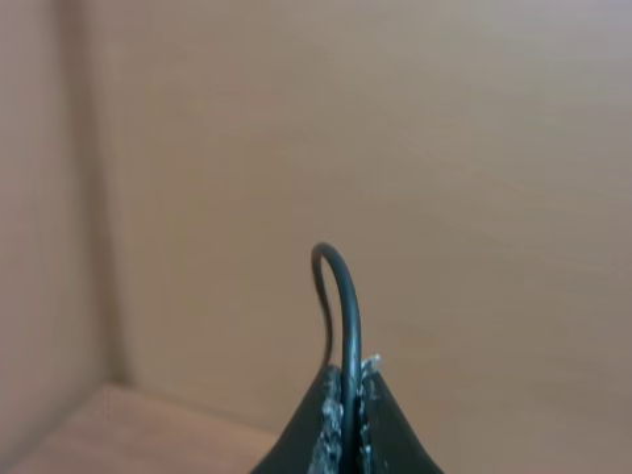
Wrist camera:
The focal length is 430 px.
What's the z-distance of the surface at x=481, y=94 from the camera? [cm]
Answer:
About 41.0 cm.
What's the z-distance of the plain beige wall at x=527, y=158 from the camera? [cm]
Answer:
About 41.4 cm.
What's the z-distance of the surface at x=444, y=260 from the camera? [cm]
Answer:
About 48.1 cm.
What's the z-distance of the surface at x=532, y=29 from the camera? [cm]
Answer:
About 37.7 cm.
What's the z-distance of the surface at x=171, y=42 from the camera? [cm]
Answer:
About 51.0 cm.
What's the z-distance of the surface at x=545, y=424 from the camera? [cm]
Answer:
About 50.9 cm.
